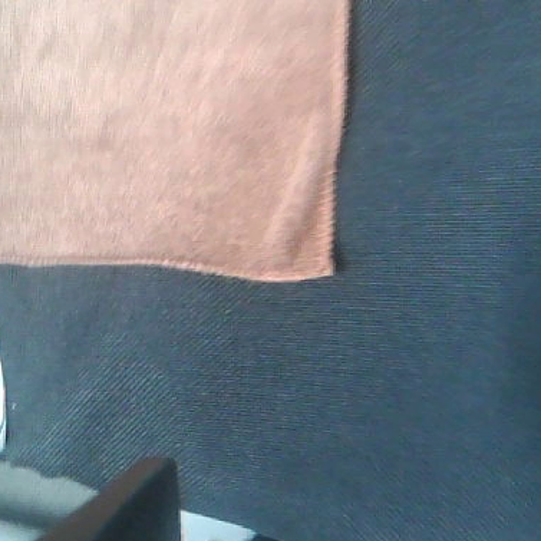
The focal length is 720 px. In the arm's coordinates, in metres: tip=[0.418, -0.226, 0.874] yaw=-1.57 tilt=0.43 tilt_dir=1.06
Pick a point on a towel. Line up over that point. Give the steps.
Towel: at (154, 132)
Where the gripper would land: (510, 359)
Offset right in the picture: about -0.142 m
Offset up in the picture: about 0.076 m
Picture right, in the arm's axes = (cos(yaw), sin(yaw)) = (cos(-1.57), sin(-1.57)) = (0.001, -1.000)
Picture up, in the arm's axes = (-sin(yaw), cos(yaw)) = (1.000, 0.001)
Move = offset right * picture right + offset up * picture up = -0.142 * (0.001, -1.000) + 0.076 * (1.000, 0.001) = (0.076, 0.142) m
New position = tip + move = (0.418, -0.226) + (0.076, 0.142) = (0.494, -0.084) m
Distance to move = sqrt(0.076^2 + 0.142^2) = 0.161 m
Lined up before moving (within 0.02 m)? 0.161 >= 0.02, so no
